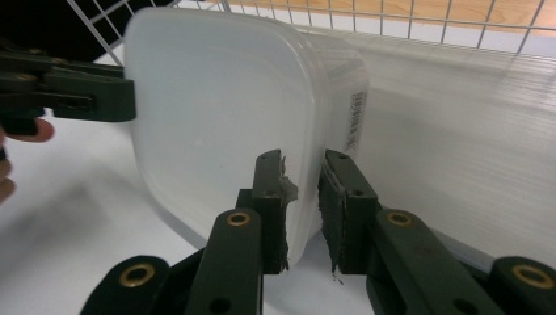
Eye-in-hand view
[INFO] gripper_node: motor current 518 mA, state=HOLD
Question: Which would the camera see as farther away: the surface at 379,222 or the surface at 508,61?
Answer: The more distant is the surface at 508,61.

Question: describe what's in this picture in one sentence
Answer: A dark gripper with worn jaw pads is at the edge of a translucent white plastic tub lying on its side by a wire rack, with another dark gripper part and some fingertips at the left.

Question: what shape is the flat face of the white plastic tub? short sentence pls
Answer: It's roughly a square with rounded corners.

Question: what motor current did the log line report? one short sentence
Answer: The log reports a motor current of 518 mA.

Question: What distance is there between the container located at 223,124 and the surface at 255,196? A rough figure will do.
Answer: It comes to 6 cm.

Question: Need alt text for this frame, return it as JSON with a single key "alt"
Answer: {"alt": "Wrist-camera view of dark gripper jaws at the edge of a whitish plastic tub beside a wire rack"}

